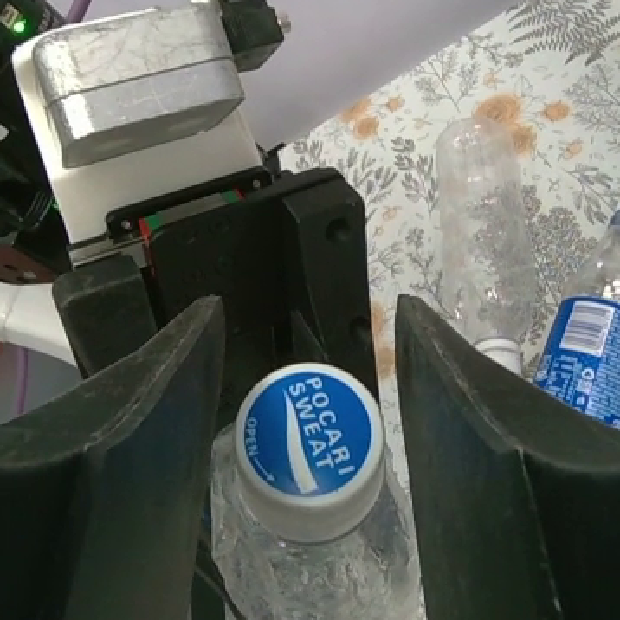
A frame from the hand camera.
To widen the gap between the blue-labelled bottle at column 601, row 345 and the bottle cap at column 309, row 428 by nudging only the bottle cap at column 309, row 428, which side of the bottle cap at column 309, row 428 do you touch, right or left, in the camera's view?
Right
Which has fewer pixel columns between it and the image's left edge: the bottle cap at column 309, row 428 or the blue-labelled bottle at column 601, row 345?
The bottle cap
Should the photographer's focus distance for the bottle cap at column 309, row 428 be set nearer or farther compared with that for the blue-labelled bottle at column 601, row 345?
Nearer
Does `assert z(the bottle cap at column 309, row 428) >= z(the blue-labelled bottle at column 601, row 345)` pass, with z the distance along the camera's optical axis?
No
